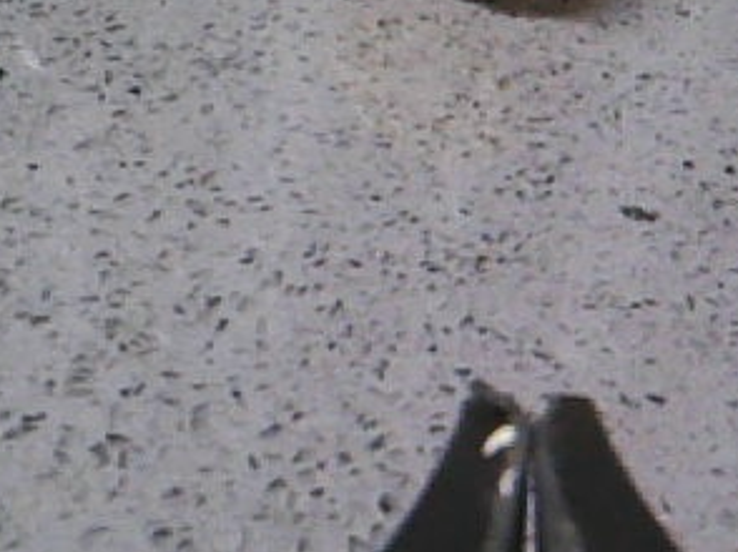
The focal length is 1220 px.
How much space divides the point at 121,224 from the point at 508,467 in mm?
108

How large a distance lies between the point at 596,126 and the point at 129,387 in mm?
93

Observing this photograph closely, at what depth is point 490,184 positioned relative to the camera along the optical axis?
7.85 inches

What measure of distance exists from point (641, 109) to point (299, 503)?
10.2 cm

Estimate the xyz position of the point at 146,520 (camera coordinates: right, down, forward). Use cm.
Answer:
(-2.5, 2.8, 15.3)

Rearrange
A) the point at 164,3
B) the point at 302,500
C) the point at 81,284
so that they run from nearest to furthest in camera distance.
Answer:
1. the point at 302,500
2. the point at 81,284
3. the point at 164,3

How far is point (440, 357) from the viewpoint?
6.81 inches

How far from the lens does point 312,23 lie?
0.741ft

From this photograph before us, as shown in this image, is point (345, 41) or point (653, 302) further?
point (345, 41)

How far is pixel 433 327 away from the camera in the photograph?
0.581 feet

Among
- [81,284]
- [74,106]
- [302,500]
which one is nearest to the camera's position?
[302,500]

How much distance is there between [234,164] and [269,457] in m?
0.056

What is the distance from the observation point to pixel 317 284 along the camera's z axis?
18.1 cm

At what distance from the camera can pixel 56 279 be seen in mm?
178

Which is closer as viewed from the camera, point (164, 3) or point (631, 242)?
point (631, 242)

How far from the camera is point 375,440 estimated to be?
0.534 feet

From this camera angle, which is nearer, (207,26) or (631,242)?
(631,242)

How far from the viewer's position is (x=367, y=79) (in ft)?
0.709

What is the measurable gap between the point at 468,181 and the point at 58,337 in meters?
0.067

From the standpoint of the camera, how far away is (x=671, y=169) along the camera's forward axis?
0.677 feet

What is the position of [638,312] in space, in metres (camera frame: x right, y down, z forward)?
(0.040, 0.006, 0.182)

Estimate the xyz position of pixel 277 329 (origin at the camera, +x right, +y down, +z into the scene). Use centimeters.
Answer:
(-1.2, 0.7, 17.4)

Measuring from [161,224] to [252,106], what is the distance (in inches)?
1.23
